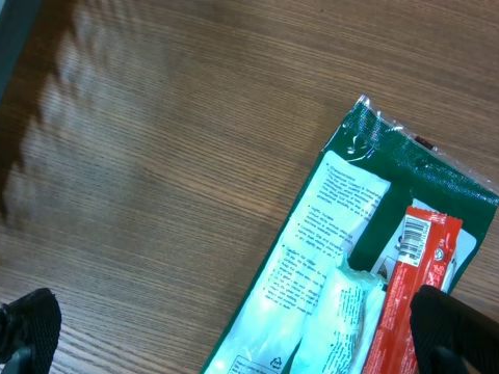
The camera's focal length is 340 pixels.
If this photo were cut into a left photo and a right photo, which one, right or left, would the green pack at (x=382, y=171) mostly fit into?
right
Does dragging the red packet at (x=432, y=228) rightward take it away from the middle of the image?
yes
To line up the gripper with the green pack at (x=382, y=171), which way, left or right, should the green pack at (x=382, y=171) be moved in the camera's view?
left
